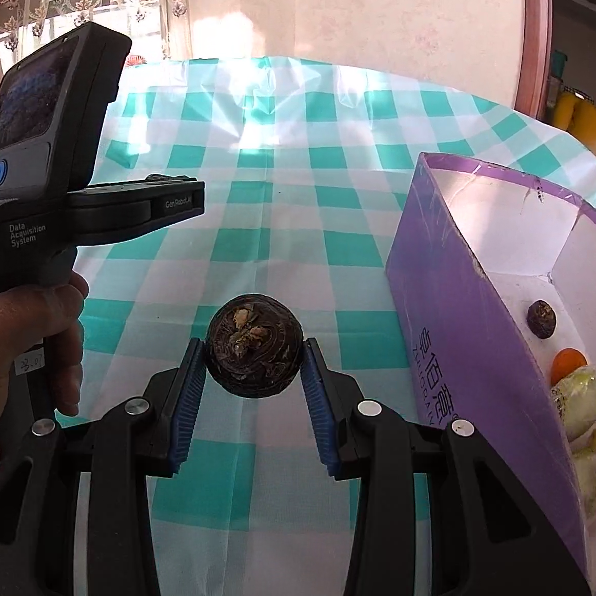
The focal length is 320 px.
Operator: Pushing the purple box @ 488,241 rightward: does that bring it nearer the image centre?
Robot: no
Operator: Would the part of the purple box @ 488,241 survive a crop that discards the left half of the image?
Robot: yes
